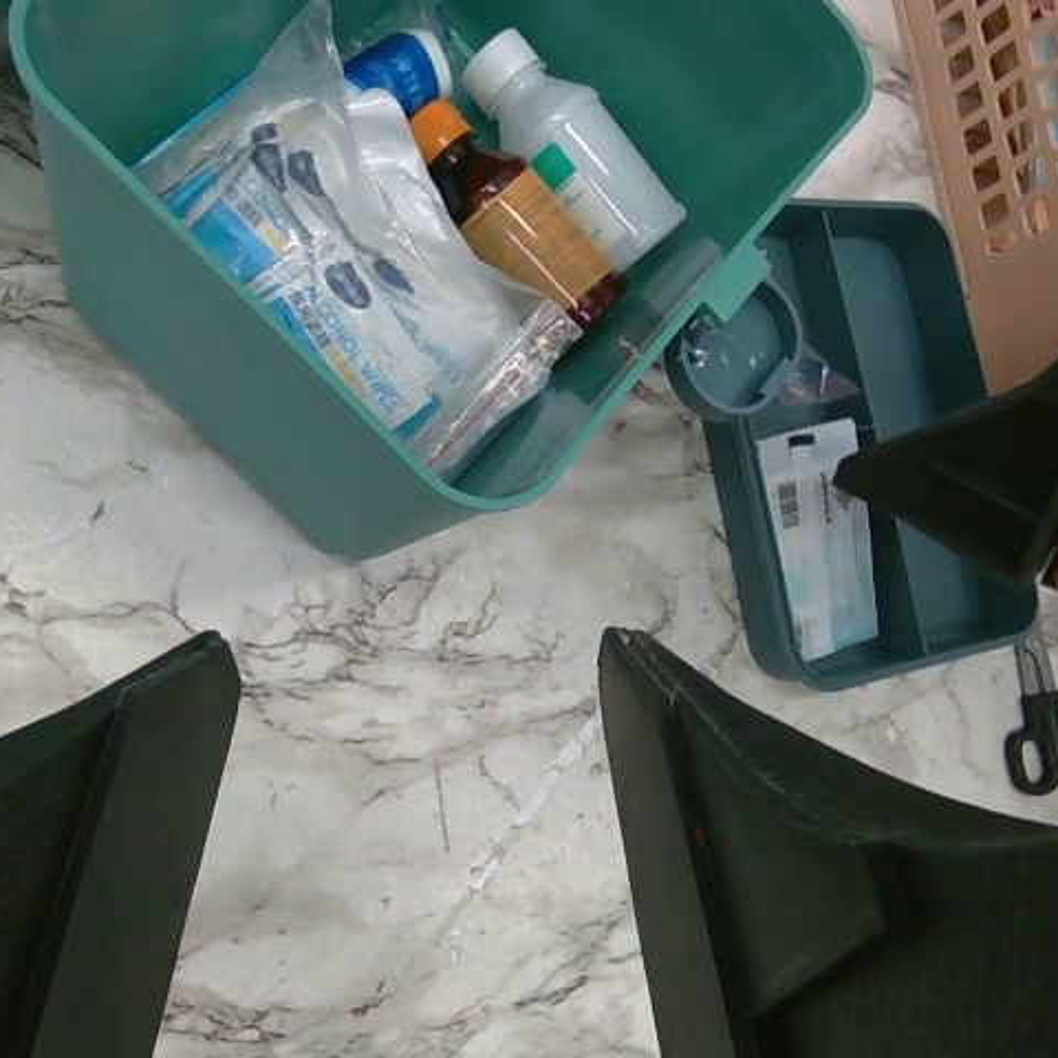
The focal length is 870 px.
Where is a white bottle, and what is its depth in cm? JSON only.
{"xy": [554, 122], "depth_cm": 32.4}
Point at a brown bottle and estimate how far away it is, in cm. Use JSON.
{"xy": [516, 225], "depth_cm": 31.0}
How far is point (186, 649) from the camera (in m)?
0.13
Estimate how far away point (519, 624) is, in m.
0.33
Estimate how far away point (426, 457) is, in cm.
25.7
